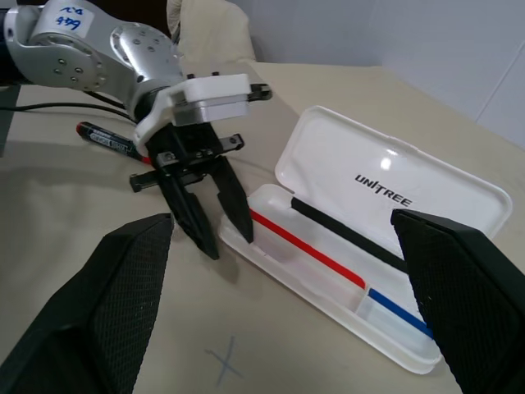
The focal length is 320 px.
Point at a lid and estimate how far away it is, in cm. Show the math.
Position in the image: (356, 172)
Opposite edges: (369, 238), (413, 147)
Size in the image = sqrt((413 - 369)**2 + (238 - 147)**2) = 101 px
True size ~ 8.7 cm
Distance = focal length * true size / size in the image = 320 * 8.7 / 101 = 27.6 cm
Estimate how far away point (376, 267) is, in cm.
27.6
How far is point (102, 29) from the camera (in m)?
0.241
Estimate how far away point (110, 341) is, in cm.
6.1
